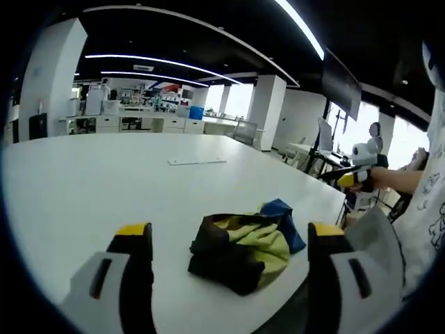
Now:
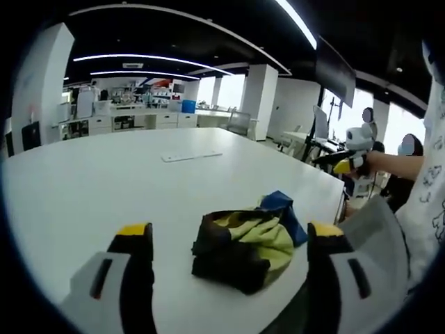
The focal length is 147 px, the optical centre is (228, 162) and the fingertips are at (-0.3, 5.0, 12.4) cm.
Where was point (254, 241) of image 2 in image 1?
[252, 244]
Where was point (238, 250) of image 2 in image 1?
[235, 252]
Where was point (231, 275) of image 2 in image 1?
[227, 275]
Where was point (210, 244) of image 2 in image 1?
[208, 244]
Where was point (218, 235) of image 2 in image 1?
[217, 236]
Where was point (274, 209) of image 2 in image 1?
[273, 216]
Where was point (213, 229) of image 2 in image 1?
[212, 231]
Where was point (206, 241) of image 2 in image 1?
[205, 241]
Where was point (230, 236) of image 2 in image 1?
[228, 238]
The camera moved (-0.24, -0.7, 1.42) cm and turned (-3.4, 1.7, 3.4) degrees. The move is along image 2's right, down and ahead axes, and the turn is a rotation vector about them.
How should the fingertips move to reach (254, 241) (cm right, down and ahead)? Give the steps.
Match in image 1: (252, 244)
Lens distortion: too large to triangulate
Estimated depth ≈ 22.9 cm
Right of the camera ≈ 4.6 cm
Down from the camera ≈ 13.8 cm
From the fingertips = (right, down, depth) - fingertips = (4.6, 13.8, 22.9) - (-0.3, 5.0, 12.4) = (4.9, 8.8, 10.5) cm
Would the fingertips close on that exact spot? no
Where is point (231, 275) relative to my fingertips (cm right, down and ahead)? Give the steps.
Match in image 1: (227, 275)
Lens distortion: too large to triangulate
Estimated depth ≈ 16.8 cm
Right of the camera ≈ 0.5 cm
Down from the camera ≈ 16.6 cm
From the fingertips = (right, down, depth) - fingertips = (0.5, 16.6, 16.8) - (-0.3, 5.0, 12.4) = (0.8, 11.6, 4.4) cm
Would the fingertips close on that exact spot? no
